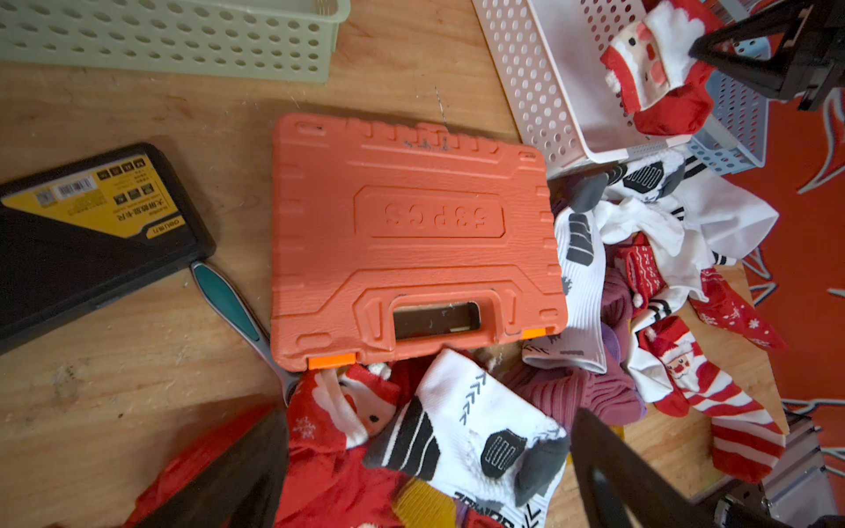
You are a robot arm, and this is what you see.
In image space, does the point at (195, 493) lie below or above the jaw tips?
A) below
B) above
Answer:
A
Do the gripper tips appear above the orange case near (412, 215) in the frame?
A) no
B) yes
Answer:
A
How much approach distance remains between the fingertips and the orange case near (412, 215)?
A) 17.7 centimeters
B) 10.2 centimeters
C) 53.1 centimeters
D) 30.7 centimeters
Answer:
A
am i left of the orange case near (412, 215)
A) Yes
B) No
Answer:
B
